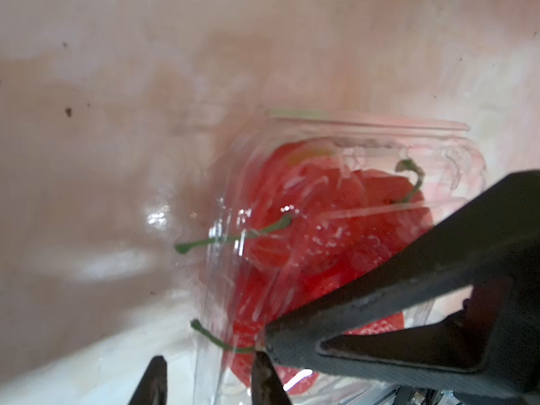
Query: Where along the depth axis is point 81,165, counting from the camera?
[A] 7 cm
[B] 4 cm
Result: A
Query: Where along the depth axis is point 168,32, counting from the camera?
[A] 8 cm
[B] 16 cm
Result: A
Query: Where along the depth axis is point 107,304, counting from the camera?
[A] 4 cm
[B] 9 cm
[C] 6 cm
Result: B
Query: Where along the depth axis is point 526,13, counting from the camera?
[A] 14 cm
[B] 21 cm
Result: B
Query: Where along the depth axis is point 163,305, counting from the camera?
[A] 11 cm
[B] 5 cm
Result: A
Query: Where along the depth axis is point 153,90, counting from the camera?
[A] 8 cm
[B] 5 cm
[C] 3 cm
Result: A
